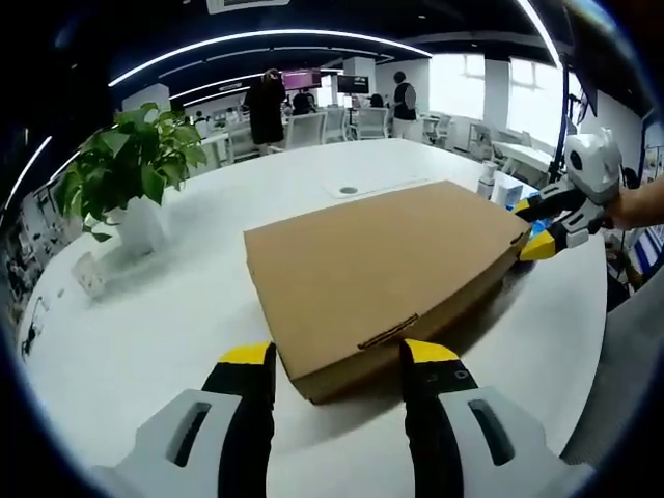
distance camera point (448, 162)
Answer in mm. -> Approximately 721 millimeters.
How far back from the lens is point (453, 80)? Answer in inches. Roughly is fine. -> Looks like 144 inches.
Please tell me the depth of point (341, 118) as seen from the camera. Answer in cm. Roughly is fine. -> 242 centimeters from the camera.
